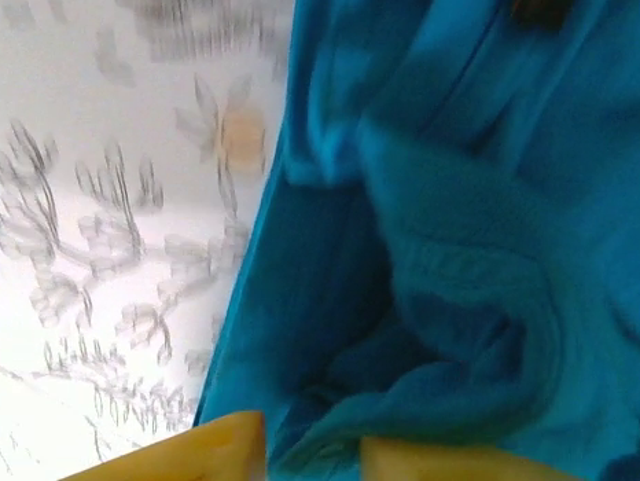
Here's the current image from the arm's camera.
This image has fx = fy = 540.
Query: From the camera, how far is the spot at pixel 13,360 in cm?
Result: 14.7
Query: Less than 5.2 cm from the camera: is that where the spot at pixel 51,4 is? Answer yes or no.
Result: No
Query: Let me know the depth of the spot at pixel 587,118. Answer in cm.
Result: 11.5
